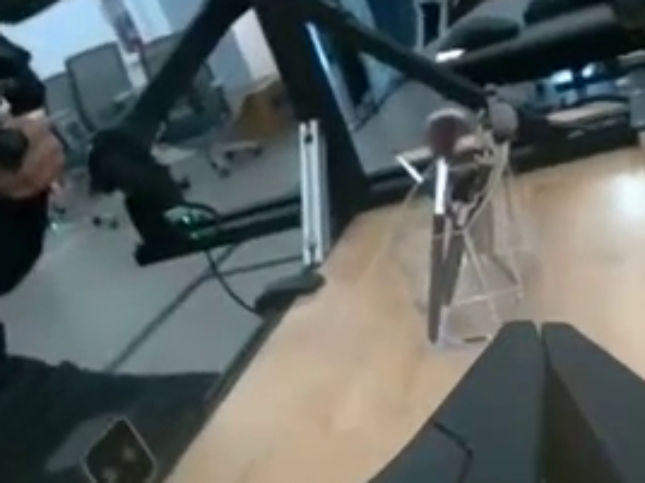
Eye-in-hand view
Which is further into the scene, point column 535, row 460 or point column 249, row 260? Point column 249, row 260 is deeper.
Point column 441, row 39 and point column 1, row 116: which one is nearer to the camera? point column 1, row 116
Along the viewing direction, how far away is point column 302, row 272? Looks like 742 mm.
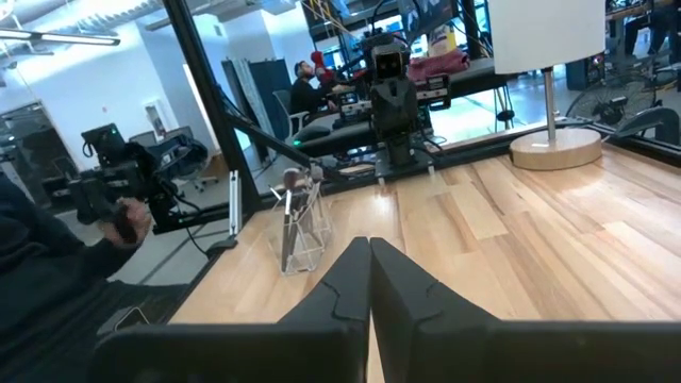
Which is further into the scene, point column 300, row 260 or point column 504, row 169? Point column 504, row 169 is deeper.
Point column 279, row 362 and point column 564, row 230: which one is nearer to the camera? point column 279, row 362
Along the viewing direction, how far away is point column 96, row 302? Looks like 571 mm.
